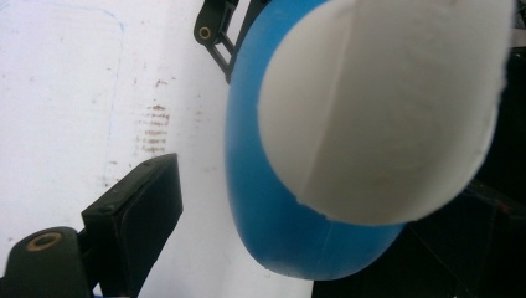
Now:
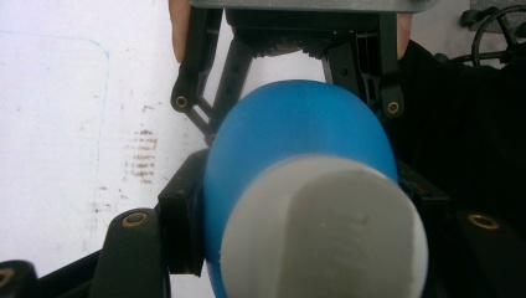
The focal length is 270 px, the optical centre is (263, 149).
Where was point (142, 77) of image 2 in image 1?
[156, 51]
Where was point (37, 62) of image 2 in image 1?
[51, 31]
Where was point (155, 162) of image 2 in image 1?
[167, 137]
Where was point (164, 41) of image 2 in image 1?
[180, 15]
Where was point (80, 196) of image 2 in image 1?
[90, 170]
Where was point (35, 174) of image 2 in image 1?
[46, 145]
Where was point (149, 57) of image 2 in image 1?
[164, 31]
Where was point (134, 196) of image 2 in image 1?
hidden
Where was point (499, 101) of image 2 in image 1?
out of view
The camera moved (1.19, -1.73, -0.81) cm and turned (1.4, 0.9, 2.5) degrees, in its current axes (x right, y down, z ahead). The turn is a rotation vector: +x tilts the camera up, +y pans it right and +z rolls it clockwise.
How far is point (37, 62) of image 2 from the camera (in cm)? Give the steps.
In image 1: (51, 31)
Lens distortion: small
With the camera's turn undone = (51, 31) rotated by (-1.4, -0.9, -2.5) degrees = (41, 47)
Shift in y = 47 - 62 = -15 px
Pixels from centre = 47 - 149 = -102 px
Depth = (focal length * move down - pixels from centre * move ahead) / shift = (270 * (-1.73) - (-102) * (-0.81)) / (-15) = (-467.1 - 82.62) / (-15) = -549.72 / (-15) = 36.6 cm
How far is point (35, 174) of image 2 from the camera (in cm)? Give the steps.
In image 1: (46, 145)
Lens distortion: small
With the camera's turn undone = (46, 145) rotated by (-1.4, -0.9, -2.5) degrees = (39, 161)
Shift in y = 161 - 174 = -13 px
Pixels from centre = 161 - 149 = 12 px
Depth = (focal length * move down - pixels from centre * move ahead) / shift = (270 * (-1.73) - 12 * (-0.81)) / (-13) = (-467.1 - (-9.72)) / (-13) = -457.38 / (-13) = 35.2 cm
